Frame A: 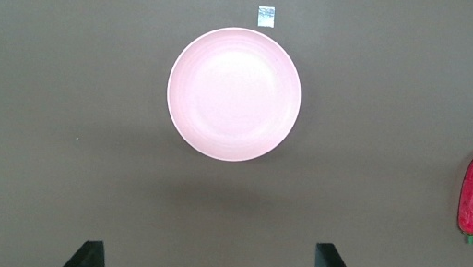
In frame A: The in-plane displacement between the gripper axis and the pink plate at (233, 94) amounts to 0.4 inches right and 2.4 inches up.
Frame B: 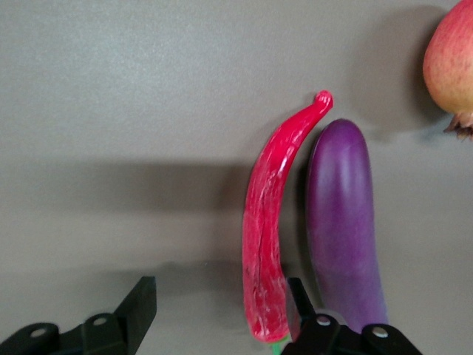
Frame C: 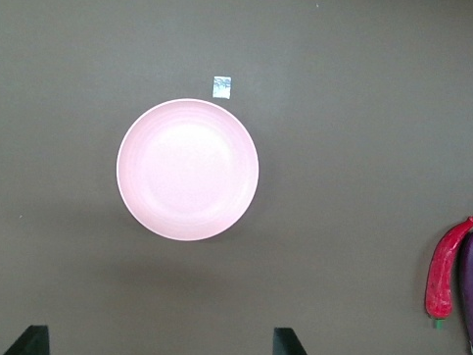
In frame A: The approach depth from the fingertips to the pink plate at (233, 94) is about 15.3 inches.
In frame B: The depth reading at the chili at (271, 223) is 6.4 inches.
